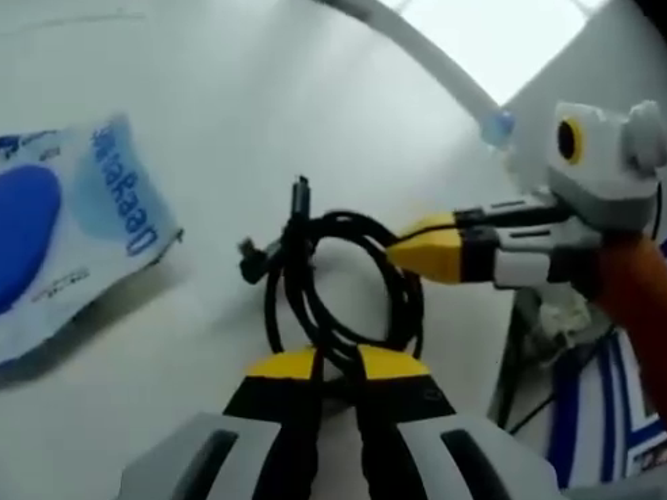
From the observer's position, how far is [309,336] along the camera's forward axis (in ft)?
0.46

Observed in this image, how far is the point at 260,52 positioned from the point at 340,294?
32.9 centimetres

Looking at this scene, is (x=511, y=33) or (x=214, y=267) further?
(x=511, y=33)

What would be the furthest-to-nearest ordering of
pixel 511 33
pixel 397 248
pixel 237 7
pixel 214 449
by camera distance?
pixel 511 33 > pixel 237 7 > pixel 397 248 > pixel 214 449

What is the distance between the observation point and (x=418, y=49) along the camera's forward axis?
1784 mm

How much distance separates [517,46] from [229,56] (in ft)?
7.07

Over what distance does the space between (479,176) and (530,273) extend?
546 millimetres

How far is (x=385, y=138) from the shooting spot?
0.36m

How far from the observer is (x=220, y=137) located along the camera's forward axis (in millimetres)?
190

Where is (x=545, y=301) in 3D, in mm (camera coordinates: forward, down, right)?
(1529, 379, 1417)

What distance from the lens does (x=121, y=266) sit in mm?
94

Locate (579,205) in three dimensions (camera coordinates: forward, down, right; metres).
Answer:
(0.124, -0.023, 0.148)

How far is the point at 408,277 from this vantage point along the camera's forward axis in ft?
0.59

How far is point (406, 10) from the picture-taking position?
167.5cm

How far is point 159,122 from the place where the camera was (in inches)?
6.35

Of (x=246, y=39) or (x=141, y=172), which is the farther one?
(x=246, y=39)

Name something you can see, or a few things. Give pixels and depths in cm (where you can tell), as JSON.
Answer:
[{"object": "coiled black cable", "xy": [338, 281]}, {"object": "blue-padded clear packet", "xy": [11, 233]}, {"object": "white worktop", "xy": [202, 84], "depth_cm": 20.8}]

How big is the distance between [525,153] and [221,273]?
2.14 m
